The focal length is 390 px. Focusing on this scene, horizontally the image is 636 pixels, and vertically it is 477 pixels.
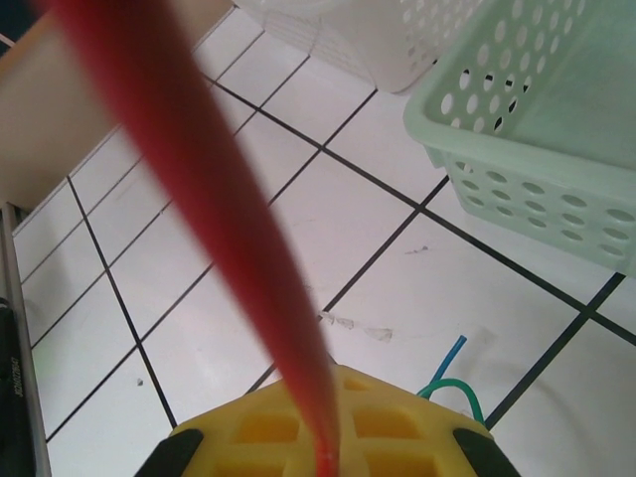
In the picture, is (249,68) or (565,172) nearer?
(565,172)

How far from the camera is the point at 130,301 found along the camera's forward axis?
12.45 inches

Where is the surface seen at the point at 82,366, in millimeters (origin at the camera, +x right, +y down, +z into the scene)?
(-185, 97, 307)

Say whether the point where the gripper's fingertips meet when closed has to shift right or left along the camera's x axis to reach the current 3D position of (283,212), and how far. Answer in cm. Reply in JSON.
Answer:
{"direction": "left", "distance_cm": 2.7}

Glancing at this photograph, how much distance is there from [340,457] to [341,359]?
0.159 metres

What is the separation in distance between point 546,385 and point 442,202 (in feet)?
0.354

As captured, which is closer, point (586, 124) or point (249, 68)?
point (586, 124)

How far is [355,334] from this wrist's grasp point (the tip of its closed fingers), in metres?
0.125

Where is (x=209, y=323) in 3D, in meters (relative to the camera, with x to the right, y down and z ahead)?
(-0.074, 0.055, 0.267)

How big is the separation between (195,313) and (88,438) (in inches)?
4.40

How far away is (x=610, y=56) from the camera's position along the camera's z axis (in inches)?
8.64

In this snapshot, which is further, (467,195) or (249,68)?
(249,68)

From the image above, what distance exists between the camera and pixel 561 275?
0.596 ft

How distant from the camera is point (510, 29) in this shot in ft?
0.592

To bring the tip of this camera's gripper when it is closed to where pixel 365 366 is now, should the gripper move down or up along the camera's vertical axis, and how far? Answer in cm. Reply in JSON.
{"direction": "down", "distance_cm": 3.0}

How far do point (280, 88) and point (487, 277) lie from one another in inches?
10.08

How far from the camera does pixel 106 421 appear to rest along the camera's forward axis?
0.881 feet

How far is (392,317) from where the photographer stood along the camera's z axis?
211mm

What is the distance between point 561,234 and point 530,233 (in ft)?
0.063

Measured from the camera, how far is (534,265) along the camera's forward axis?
190 mm

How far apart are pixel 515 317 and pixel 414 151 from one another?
4.82 inches

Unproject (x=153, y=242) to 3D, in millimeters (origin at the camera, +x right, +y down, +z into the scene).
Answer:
(-142, 0, 339)

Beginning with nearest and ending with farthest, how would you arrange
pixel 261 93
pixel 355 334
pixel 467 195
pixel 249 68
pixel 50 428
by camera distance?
pixel 467 195 < pixel 355 334 < pixel 50 428 < pixel 261 93 < pixel 249 68

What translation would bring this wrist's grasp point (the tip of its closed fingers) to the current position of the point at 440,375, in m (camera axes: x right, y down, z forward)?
(0.056, 0.028, 0.091)

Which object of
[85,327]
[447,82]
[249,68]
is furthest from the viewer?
[249,68]

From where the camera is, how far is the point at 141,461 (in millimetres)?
241

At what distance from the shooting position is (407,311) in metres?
0.208
